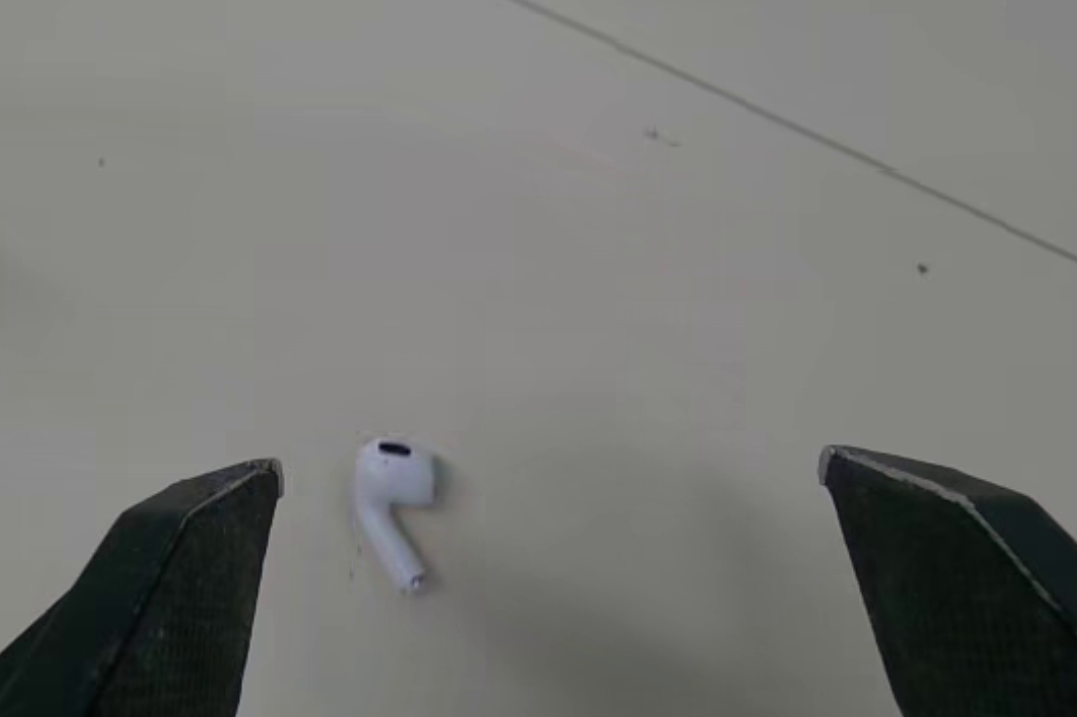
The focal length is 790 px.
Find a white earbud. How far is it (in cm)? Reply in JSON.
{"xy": [389, 504], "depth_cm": 16.6}
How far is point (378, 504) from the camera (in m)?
0.166
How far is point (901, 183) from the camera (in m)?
0.207
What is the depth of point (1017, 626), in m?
0.065
